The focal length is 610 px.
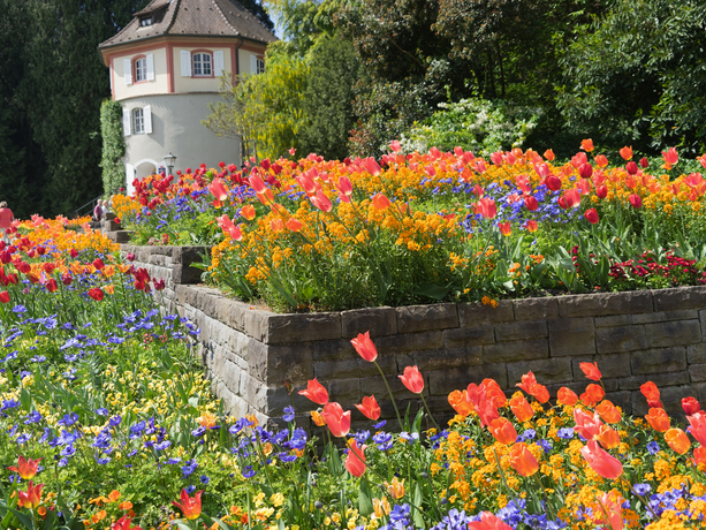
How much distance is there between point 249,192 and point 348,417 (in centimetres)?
472

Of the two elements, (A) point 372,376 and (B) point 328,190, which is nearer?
(A) point 372,376

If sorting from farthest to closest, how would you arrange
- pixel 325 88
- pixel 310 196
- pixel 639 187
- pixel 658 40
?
pixel 325 88 → pixel 658 40 → pixel 639 187 → pixel 310 196

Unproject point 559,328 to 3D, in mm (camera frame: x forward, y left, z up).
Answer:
(3603, -1201, -373)

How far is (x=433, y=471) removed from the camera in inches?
95.7

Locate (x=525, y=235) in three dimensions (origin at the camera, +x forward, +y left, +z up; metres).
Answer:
(4.57, -1.28, 0.22)

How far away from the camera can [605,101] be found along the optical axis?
12093mm

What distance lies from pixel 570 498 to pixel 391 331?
1.61m

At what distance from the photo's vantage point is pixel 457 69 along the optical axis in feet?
48.7

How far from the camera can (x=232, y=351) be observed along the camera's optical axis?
12.6ft

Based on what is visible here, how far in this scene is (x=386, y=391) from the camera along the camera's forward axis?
341cm

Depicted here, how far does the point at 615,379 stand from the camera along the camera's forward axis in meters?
3.68

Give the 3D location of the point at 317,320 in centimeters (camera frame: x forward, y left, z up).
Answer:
(325, 19, -30)

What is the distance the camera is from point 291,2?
83.8 feet

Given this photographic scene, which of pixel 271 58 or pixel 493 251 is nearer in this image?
pixel 493 251

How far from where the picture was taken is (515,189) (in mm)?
5428

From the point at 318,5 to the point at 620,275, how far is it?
24.0 m

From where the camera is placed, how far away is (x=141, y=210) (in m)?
8.11

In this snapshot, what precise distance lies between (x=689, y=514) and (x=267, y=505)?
1535 mm

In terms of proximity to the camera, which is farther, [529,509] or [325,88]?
[325,88]

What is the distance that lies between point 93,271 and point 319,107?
44.4 feet

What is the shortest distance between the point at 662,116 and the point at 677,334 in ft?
29.4

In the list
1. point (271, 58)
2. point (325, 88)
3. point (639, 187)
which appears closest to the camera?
point (639, 187)
